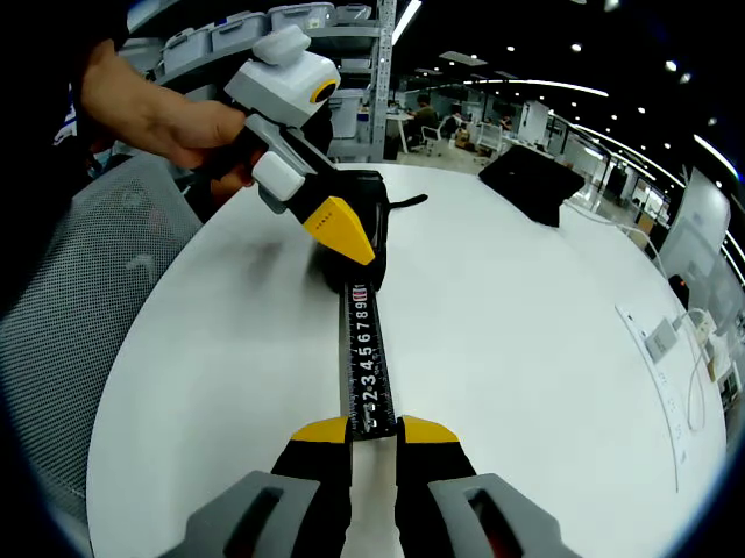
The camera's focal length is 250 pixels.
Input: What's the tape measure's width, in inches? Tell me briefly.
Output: 0.9 inches
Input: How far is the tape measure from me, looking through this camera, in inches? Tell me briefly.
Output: Roughly 4.5 inches from the viewpoint.
